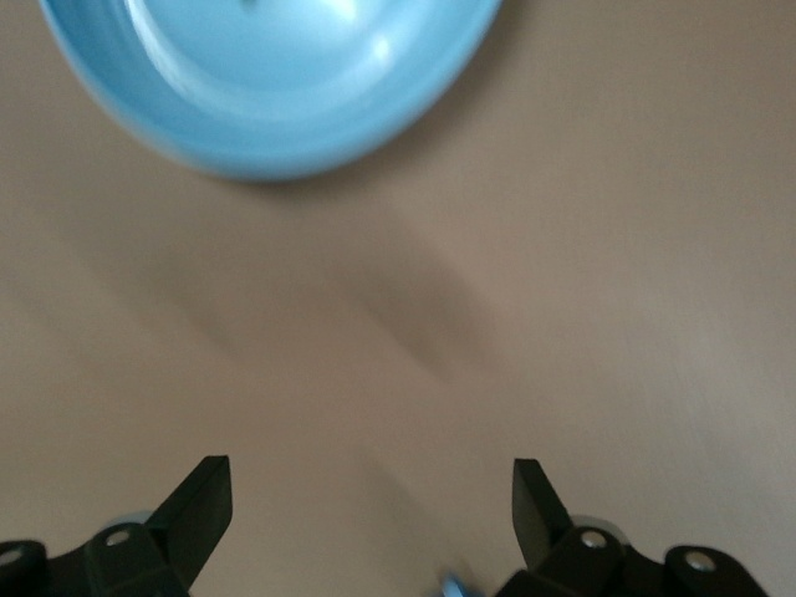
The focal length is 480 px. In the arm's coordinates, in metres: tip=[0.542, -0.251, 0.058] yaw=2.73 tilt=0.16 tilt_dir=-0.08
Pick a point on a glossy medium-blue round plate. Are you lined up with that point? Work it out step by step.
Glossy medium-blue round plate: at (271, 90)
Spot straight below the gripper: (401, 415)
Offset right in the picture ≈ -0.050 m
Offset up in the picture ≈ 0.146 m
Picture right, in the arm's axes = (cos(yaw), sin(yaw)) = (cos(2.73), sin(2.73)) = (-0.916, 0.400)
Picture up, in the arm's axes = (-sin(yaw), cos(yaw)) = (-0.400, -0.916)
Move = offset right × picture right + offset up × picture up = -0.050 × (-0.916, 0.400) + 0.146 × (-0.400, -0.916) = (-0.013, -0.154) m
Target = tip + move = (0.542, -0.251) + (-0.013, -0.154) = (0.529, -0.405) m
Distance to move = √((-0.013)² + (-0.154)²) = 0.155 m
Lined up (within 0.02 m)? 0.155 ≥ 0.02, so no
